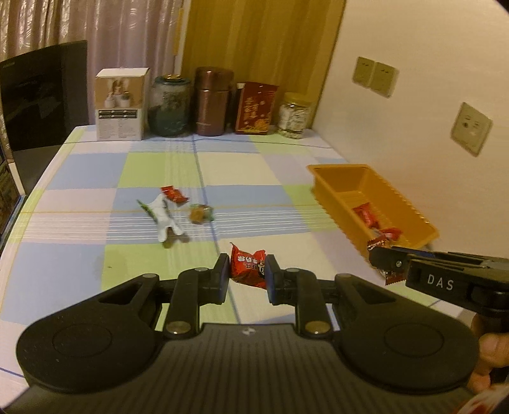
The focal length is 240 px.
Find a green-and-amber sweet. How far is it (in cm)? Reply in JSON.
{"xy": [200, 213], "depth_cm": 39.5}
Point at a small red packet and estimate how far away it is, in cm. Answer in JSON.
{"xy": [173, 193], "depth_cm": 42.8}
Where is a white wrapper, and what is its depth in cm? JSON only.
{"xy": [163, 219], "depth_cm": 36.5}
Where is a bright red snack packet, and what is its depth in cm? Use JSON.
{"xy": [248, 266], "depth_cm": 13.6}
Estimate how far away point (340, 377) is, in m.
0.040
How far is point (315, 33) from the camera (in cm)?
63.9
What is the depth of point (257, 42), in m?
0.623
